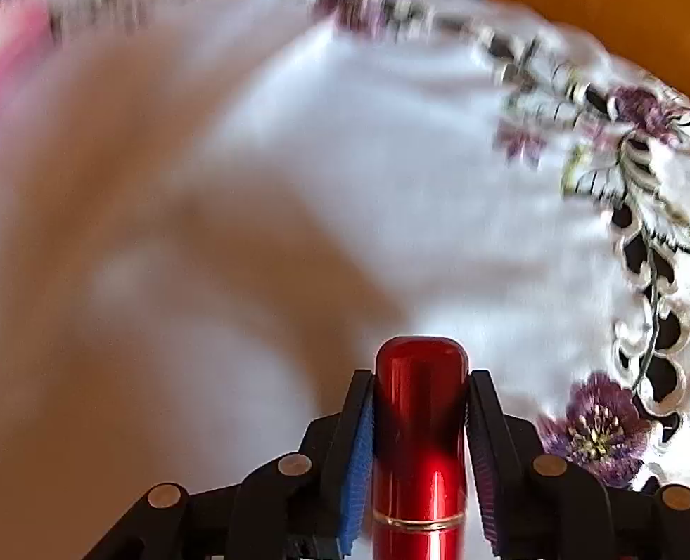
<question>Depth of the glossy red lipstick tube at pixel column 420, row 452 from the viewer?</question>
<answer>0.099 metres, roughly.</answer>
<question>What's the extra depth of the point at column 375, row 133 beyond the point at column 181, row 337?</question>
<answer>About 0.050 metres.</answer>
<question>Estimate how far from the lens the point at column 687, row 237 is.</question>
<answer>The camera is 0.182 metres from the point at column 687, row 237.</answer>
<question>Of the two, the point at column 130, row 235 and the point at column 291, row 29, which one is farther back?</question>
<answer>The point at column 291, row 29 sits farther back.</answer>
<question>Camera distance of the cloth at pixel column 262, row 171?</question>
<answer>Estimated at 0.176 metres.</answer>
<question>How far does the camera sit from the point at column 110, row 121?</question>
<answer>About 0.181 metres.</answer>
